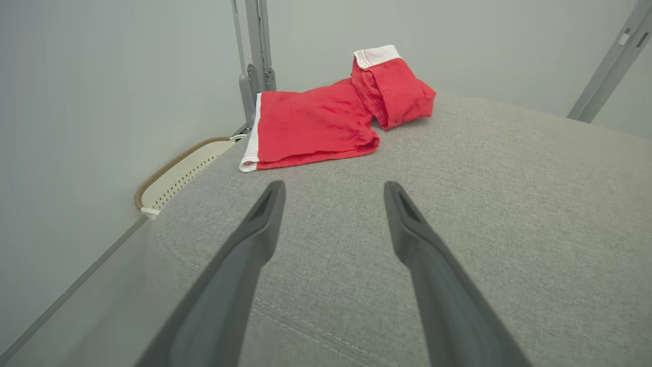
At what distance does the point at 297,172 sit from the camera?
0.881 feet

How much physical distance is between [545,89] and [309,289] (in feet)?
2.770

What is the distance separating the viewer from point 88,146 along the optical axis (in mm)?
438

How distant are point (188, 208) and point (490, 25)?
2.634 ft

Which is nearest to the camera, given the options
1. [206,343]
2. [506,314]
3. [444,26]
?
[206,343]

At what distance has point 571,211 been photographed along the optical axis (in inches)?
9.02

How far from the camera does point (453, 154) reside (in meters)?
0.292

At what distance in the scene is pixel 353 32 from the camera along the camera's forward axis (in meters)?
0.758

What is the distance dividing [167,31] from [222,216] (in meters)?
0.531

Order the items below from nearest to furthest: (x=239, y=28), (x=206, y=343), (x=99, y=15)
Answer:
(x=206, y=343) → (x=99, y=15) → (x=239, y=28)

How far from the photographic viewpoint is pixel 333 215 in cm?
22.7

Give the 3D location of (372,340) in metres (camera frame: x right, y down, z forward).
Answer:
(0.031, 0.111, 0.165)

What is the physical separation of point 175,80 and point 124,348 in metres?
0.594

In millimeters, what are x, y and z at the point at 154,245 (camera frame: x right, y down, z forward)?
(-160, 65, 227)

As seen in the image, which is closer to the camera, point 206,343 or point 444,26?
point 206,343

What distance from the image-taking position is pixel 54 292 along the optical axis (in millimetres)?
429

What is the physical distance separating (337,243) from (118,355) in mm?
591

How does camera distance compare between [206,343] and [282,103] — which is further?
[282,103]

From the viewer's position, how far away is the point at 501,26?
2.029 ft

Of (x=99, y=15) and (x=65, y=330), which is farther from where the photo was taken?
(x=65, y=330)

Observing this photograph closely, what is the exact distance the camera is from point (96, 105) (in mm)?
436

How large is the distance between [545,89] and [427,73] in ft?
1.050

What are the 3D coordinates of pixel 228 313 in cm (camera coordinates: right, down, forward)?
(-2.5, 3.5, 6.3)
